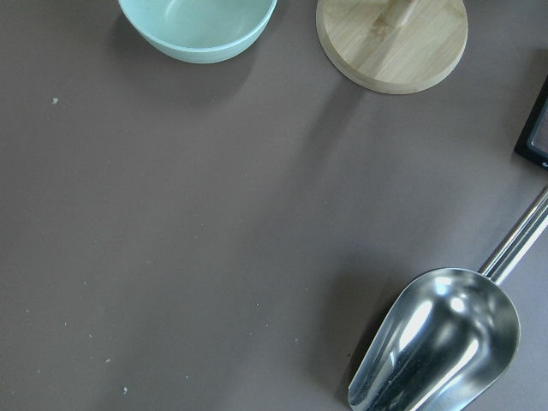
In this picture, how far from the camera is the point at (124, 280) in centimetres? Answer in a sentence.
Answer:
In camera coordinates, the point at (124, 280) has a depth of 32.8 centimeters.
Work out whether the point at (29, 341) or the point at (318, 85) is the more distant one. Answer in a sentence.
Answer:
Of the point at (29, 341) and the point at (318, 85), the more remote from the camera is the point at (318, 85).
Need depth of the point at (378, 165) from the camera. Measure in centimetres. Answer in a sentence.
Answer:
From where the picture was taken, the point at (378, 165) is about 36.3 centimeters away.
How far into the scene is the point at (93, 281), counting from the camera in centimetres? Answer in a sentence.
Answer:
The depth at the point at (93, 281) is 32.7 centimeters.
